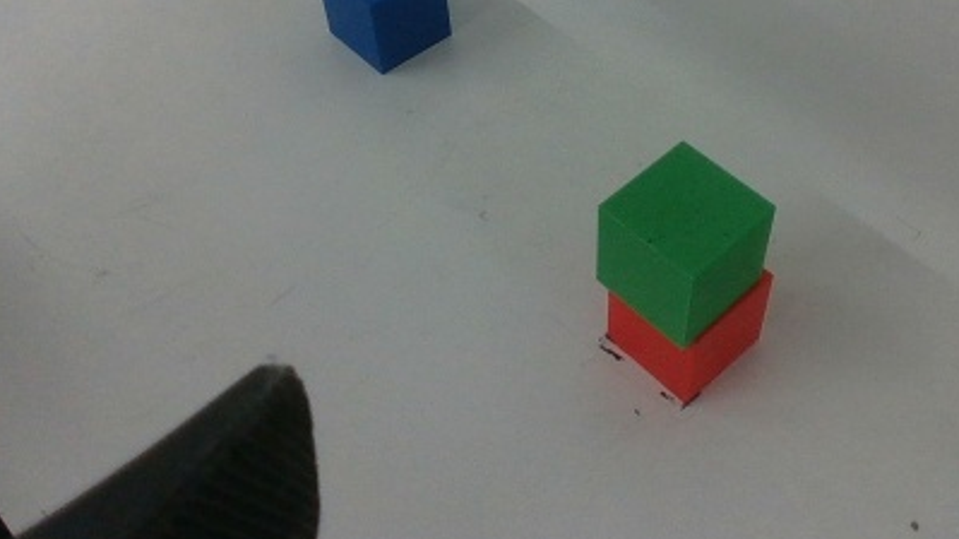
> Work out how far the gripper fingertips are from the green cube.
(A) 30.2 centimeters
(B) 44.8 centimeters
A
